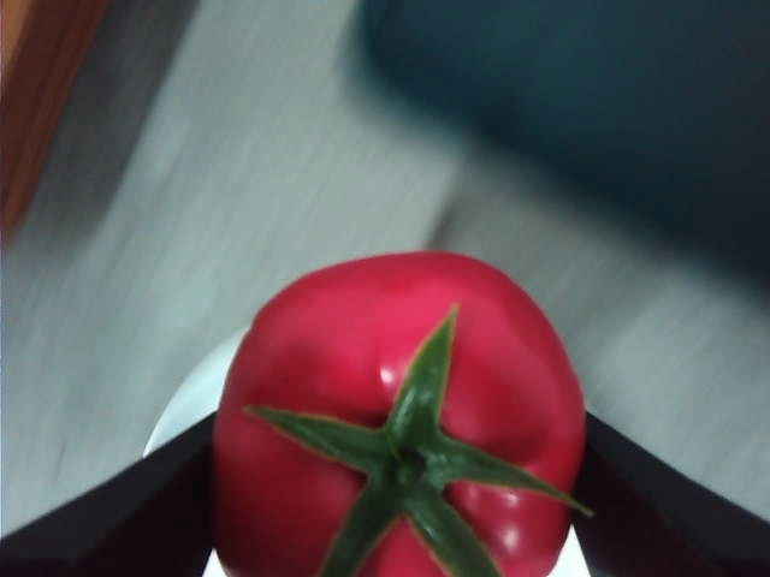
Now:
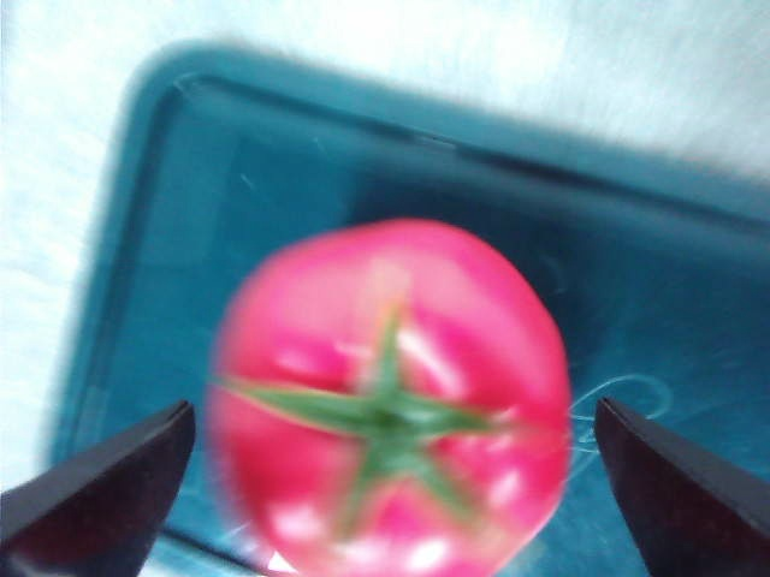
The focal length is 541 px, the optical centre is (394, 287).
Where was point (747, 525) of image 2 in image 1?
on the gripper
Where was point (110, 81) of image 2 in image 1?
out of view
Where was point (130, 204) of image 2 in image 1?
out of view
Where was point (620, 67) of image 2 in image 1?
out of view
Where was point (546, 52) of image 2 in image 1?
out of view
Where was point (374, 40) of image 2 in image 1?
out of view
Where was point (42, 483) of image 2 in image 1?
on the gripper
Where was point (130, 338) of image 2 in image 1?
out of view
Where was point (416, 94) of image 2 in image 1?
out of view
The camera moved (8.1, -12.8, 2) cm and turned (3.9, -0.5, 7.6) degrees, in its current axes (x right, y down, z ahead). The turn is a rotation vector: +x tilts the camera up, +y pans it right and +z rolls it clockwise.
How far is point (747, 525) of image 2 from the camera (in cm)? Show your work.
In image 1: it moves with the camera, so can't triangulate
Depth ≈ 7.7 cm
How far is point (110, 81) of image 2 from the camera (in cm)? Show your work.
In image 1: out of view, so can't triangulate
Depth ≈ 17.7 cm
